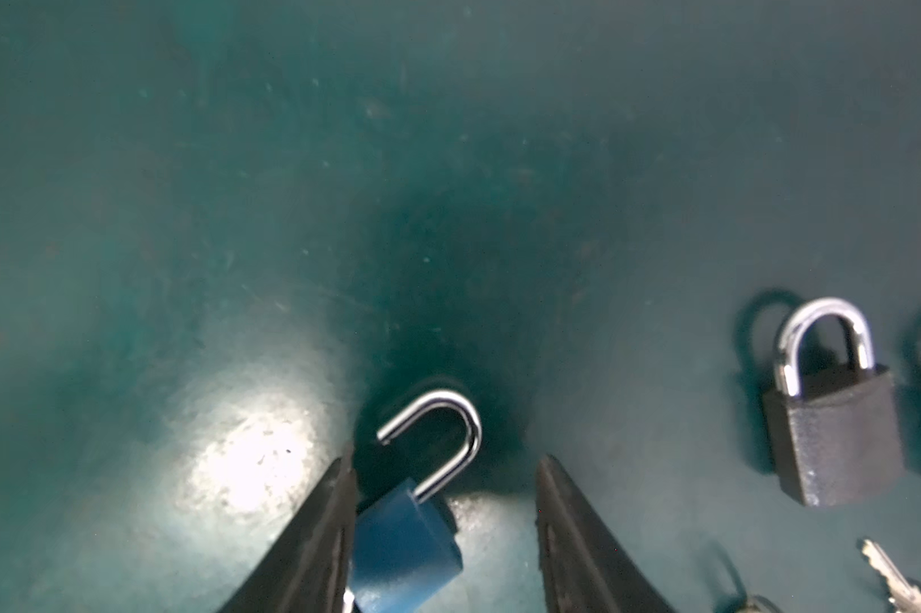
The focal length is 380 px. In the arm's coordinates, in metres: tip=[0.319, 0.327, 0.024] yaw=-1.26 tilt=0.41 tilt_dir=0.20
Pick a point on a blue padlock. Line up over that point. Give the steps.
Blue padlock: pixel (400, 545)
Where the gripper would land: (442, 465)
Offset right in the image ≈ -0.010 m
Offset up in the image ≈ -0.015 m
Image right, in the arm's axes = (cos(yaw), sin(yaw)) = (cos(-1.26), sin(-1.26)) = (0.306, -0.952)
Image up, in the arm's axes = (-sin(yaw), cos(yaw)) = (0.952, 0.306)
Move = offset right × image right + offset up × image up = -0.010 × (0.306, -0.952) + (-0.015) × (0.952, 0.306) = (-0.017, 0.005) m
Target = tip + move = (0.319, 0.327) + (-0.017, 0.005) = (0.302, 0.332) m
Length of the move = √((-0.017)² + 0.005²) = 0.018 m
Lined up already (within 0.02 m)? 0.018 < 0.02, so yes
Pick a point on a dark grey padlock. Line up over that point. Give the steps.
Dark grey padlock: pixel (831, 433)
Where the gripper would land: (442, 465)
Offset right in the image ≈ 0.102 m
Offset up in the image ≈ 0.007 m
Image right, in the arm's axes = (cos(yaw), sin(yaw)) = (cos(-1.26), sin(-1.26)) = (0.306, -0.952)
Image up, in the arm's axes = (-sin(yaw), cos(yaw)) = (0.952, 0.306)
Move = offset right × image right + offset up × image up = 0.102 × (0.306, -0.952) + 0.007 × (0.952, 0.306) = (0.038, -0.095) m
Target = tip + move = (0.319, 0.327) + (0.038, -0.095) = (0.357, 0.232) m
Length of the move = √(0.038² + (-0.095)²) = 0.102 m
Lined up already (within 0.02 m)? 0.102 ≥ 0.02, so no
